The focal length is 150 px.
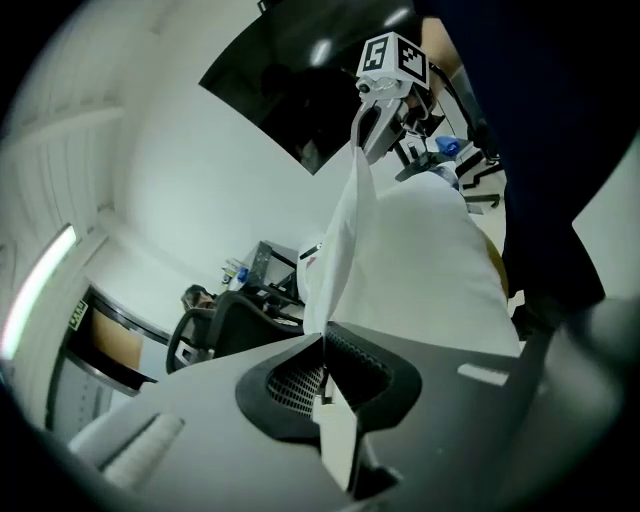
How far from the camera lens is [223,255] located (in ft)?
5.088

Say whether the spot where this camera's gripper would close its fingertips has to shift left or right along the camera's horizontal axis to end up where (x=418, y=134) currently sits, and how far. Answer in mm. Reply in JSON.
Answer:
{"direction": "right", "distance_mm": 148}

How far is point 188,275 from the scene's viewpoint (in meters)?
1.550

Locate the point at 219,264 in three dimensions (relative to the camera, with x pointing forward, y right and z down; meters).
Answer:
(1.641, -1.263, 0.156)

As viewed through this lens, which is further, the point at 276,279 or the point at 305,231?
the point at 276,279

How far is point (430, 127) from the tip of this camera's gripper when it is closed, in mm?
313

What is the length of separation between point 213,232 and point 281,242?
0.716 meters

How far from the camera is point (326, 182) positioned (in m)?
1.119

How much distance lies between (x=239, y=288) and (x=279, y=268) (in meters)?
0.581

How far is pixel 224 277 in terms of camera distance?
1675 mm

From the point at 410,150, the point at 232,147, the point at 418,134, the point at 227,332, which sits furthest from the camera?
the point at 232,147

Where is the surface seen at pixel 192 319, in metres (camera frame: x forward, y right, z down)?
(0.424, -0.476, 0.249)

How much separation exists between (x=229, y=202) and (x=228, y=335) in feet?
3.628

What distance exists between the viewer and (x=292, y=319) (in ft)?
3.247

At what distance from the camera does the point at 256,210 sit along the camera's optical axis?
1228 millimetres

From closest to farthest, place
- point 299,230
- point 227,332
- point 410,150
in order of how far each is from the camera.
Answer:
point 227,332
point 410,150
point 299,230

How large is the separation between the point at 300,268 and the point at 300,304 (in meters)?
0.368

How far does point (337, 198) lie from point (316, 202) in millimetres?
178

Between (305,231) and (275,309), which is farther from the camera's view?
(305,231)

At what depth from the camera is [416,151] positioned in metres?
0.663

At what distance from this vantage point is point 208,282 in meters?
1.725

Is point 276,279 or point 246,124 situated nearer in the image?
point 246,124

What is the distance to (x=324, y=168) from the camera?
104.3cm

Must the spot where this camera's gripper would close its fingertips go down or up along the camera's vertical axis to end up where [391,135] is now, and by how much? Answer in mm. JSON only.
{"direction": "up", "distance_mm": 213}

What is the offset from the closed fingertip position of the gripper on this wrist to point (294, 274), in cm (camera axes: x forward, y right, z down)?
(150.5, -31.4, 19.4)

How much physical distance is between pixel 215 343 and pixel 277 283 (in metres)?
1.524

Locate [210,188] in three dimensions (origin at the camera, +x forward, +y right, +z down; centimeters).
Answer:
(104.0, -93.7, -53.0)
